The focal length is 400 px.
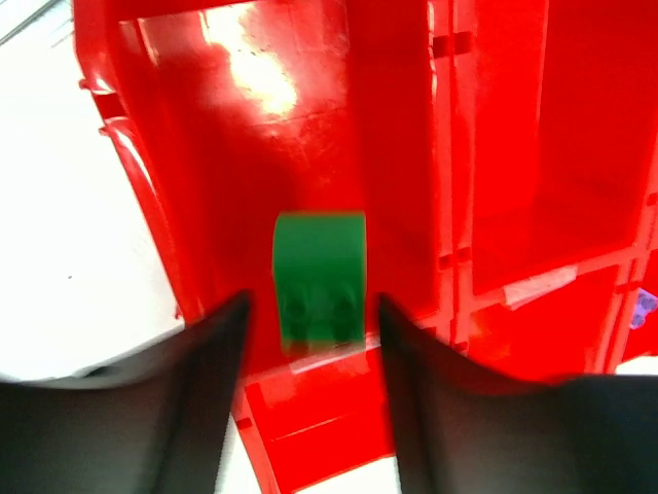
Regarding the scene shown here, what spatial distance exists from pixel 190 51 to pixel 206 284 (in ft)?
0.353

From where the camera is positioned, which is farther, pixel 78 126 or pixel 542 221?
pixel 542 221

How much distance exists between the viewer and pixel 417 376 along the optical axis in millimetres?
81

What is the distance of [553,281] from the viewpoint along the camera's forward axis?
20.3 cm

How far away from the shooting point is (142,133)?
13.2 centimetres

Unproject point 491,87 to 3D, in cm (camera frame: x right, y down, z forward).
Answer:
(9.6, -9.5, 23.4)

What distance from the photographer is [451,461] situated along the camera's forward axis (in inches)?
2.43

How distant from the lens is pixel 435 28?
5.23 inches

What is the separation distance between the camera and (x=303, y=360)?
180 mm

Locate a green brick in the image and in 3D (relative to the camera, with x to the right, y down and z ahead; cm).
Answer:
[319,273], at (-0.3, 0.8, 13.1)

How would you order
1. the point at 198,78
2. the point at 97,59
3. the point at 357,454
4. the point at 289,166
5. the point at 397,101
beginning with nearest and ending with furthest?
the point at 97,59
the point at 397,101
the point at 198,78
the point at 289,166
the point at 357,454

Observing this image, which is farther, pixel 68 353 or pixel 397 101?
pixel 68 353

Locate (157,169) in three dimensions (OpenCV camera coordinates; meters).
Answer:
(-0.059, -0.028, 0.139)

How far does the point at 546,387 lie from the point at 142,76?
0.171 metres

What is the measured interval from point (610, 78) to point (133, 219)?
0.257 m

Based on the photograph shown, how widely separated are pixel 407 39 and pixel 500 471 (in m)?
0.144

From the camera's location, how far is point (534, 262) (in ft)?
0.688

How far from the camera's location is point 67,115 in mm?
185
